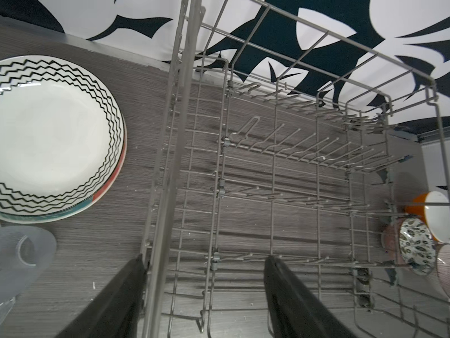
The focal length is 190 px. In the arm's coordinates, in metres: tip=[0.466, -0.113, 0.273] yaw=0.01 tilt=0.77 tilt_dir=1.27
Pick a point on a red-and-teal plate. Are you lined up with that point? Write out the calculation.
Red-and-teal plate: at (103, 191)
Where the gripper would land if it went straight down: (159, 232)
Gap right in the picture ≈ -0.086 m
Gap up in the picture ≈ 0.058 m
Picture right, in the arm's axes = (cos(yaw), sin(yaw)) = (cos(0.01), sin(0.01)) = (1.000, 0.010)
Picture up, in the arm's axes = (-sin(yaw), cos(yaw)) = (-0.010, 1.000)
Move = gap right · picture right + gap up · picture up = -0.086 · (1.000, 0.010) + 0.058 · (-0.010, 1.000) = (-0.087, 0.057) m
Goal = tip + move = (0.466, -0.113) + (-0.087, 0.057) = (0.379, -0.056) m
Length of the move = √((-0.087)² + 0.057²) = 0.104 m
Lined up (within 0.02 m)? 0.104 ≥ 0.02, so no
